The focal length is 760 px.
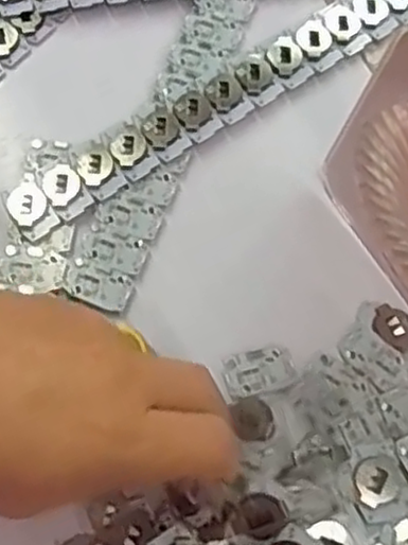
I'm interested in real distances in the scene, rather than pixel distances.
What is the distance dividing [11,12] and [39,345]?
0.687 ft

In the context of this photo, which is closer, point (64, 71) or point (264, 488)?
point (264, 488)

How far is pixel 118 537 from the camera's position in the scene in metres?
0.309

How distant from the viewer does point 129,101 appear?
0.364m

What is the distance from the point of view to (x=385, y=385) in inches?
13.18

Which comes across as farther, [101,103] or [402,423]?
[101,103]

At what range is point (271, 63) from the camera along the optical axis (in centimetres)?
36.8

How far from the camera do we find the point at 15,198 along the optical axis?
336mm

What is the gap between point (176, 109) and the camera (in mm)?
357

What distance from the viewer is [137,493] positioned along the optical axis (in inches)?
12.45

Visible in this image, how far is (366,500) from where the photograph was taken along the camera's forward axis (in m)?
0.317

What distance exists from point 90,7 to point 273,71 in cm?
9.9

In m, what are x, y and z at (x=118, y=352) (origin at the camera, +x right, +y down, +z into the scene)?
(-0.029, 0.027, 0.256)

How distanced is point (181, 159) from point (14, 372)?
0.524ft

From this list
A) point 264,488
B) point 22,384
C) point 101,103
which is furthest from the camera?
point 101,103

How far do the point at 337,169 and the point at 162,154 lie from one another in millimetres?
80

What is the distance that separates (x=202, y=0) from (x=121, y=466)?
0.800ft

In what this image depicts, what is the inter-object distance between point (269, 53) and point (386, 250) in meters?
0.111

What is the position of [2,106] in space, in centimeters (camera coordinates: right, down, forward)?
(-10.1, -8.3, 36.5)

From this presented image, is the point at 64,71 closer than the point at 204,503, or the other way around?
the point at 204,503

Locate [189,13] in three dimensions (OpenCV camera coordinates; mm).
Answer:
(-7, -132, 377)

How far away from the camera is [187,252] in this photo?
1.149 ft

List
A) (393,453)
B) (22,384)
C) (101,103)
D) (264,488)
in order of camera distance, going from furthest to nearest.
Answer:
1. (101,103)
2. (393,453)
3. (264,488)
4. (22,384)
